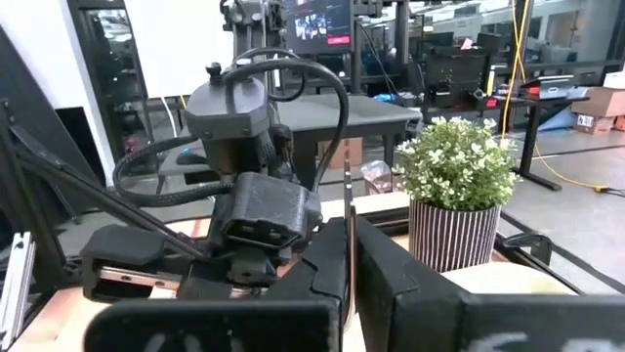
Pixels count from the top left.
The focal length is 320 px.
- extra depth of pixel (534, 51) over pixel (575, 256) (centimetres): 197
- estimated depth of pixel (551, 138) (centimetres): 403
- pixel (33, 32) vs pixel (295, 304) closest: pixel (295, 304)
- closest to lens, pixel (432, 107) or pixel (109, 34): pixel (432, 107)
